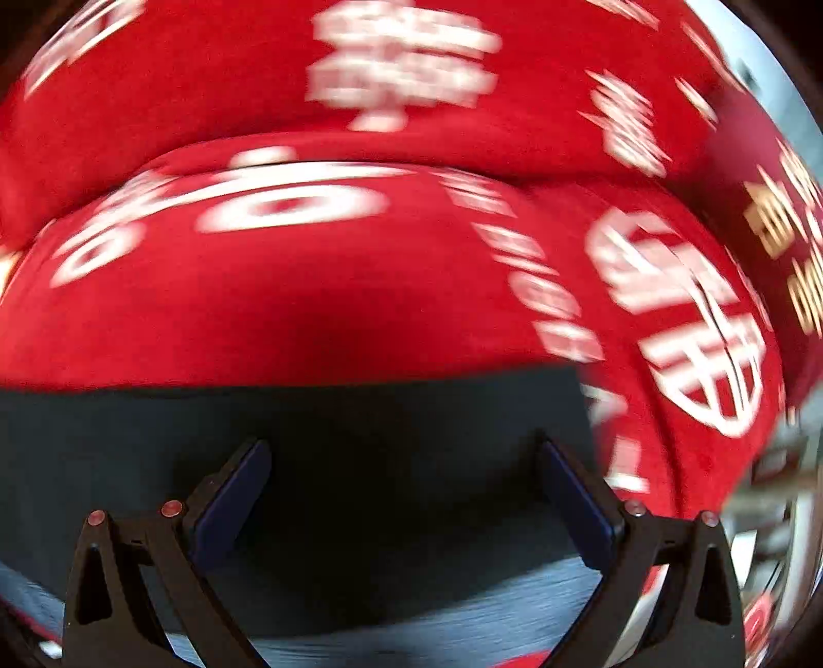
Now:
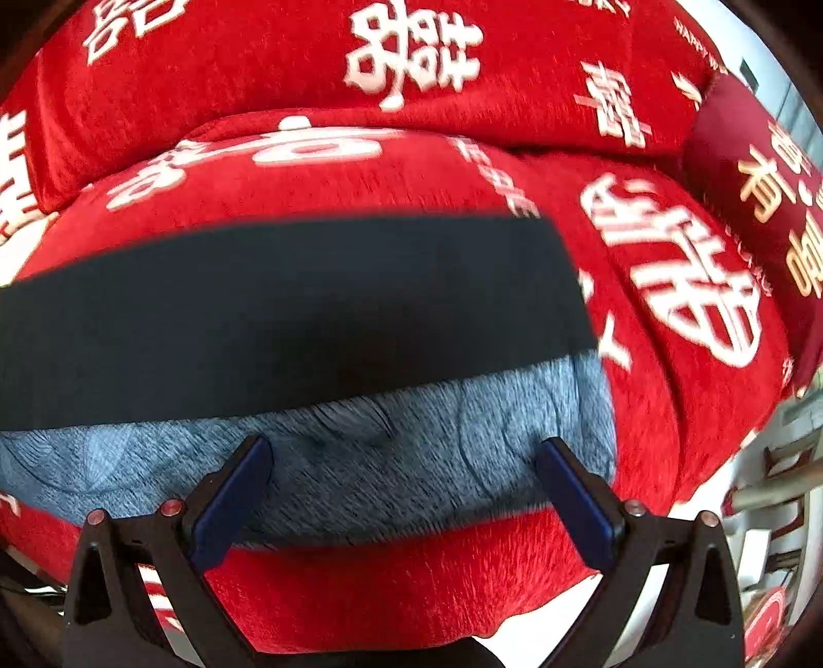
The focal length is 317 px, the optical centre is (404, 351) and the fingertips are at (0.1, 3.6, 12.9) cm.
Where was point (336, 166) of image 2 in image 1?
[320, 230]
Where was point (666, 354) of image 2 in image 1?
[672, 437]
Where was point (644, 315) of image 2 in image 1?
[654, 397]
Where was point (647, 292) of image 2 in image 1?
[659, 371]
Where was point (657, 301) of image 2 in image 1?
[668, 381]
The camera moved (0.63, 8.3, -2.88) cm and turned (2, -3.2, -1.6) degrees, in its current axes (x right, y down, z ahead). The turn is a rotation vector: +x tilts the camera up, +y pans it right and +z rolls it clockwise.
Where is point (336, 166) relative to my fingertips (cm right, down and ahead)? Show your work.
Same point in image 1: (320, 230)
Lens distortion: too large to triangulate
Depth ≈ 21.8 cm
Right of the camera ≈ -5.4 cm
Down from the camera ≈ -14.7 cm
Offset = (right, down, depth) - fingertips = (-5.4, -14.7, 21.8) - (0.1, 3.6, 12.9) = (-5.5, -18.3, 8.9) cm
Between the fingers? no
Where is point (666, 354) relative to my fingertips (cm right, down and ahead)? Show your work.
Same point in image 1: (672, 437)
Lens distortion: too large to triangulate
Depth ≈ 18.1 cm
Right of the camera ≈ 20.1 cm
Down from the camera ≈ 0.2 cm
Offset = (right, down, depth) - fingertips = (20.1, 0.2, 18.1) - (0.1, 3.6, 12.9) = (20.0, -3.4, 5.2) cm
Between the fingers? no
